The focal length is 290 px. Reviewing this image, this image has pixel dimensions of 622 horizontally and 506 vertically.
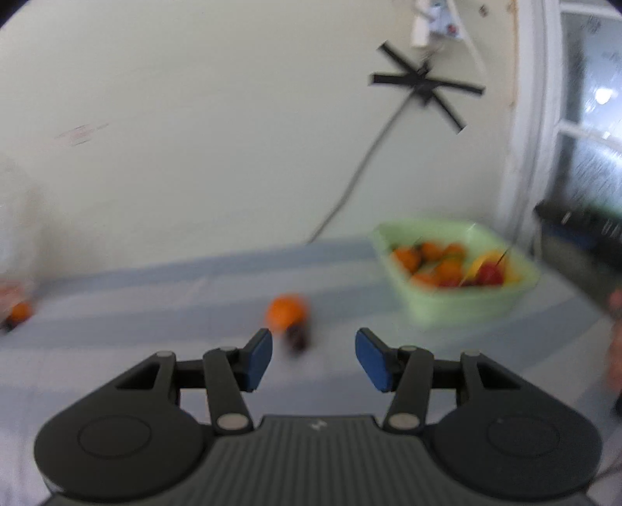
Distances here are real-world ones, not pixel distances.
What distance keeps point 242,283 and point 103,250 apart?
0.24 m

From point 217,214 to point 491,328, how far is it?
0.38 m

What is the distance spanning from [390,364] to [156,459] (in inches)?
3.29

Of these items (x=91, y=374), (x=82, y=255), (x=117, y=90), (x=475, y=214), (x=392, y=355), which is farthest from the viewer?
(x=475, y=214)

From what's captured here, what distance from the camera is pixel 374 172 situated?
0.42m

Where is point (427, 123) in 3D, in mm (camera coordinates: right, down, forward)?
(172, -230, 397)

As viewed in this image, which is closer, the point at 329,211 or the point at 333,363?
the point at 333,363

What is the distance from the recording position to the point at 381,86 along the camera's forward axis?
349mm

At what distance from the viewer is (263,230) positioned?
0.42m

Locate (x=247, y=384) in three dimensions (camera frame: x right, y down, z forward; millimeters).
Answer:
(-25, 41, 95)

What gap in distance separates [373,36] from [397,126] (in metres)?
0.14

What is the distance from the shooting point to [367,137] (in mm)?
388

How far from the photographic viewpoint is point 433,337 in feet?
0.86

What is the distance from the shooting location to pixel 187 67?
0.27 meters

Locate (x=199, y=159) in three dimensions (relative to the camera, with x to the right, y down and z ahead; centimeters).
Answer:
(-15.6, -14.4, 34.0)

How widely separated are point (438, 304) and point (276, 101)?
308 millimetres

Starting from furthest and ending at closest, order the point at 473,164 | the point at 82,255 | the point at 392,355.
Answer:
the point at 473,164 > the point at 82,255 > the point at 392,355

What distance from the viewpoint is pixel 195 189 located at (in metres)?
0.36

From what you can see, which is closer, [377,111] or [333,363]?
[333,363]

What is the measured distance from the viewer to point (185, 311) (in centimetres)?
29.4

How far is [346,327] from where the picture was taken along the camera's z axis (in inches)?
10.91

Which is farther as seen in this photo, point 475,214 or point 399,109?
point 475,214

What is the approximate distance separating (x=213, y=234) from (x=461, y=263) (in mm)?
353
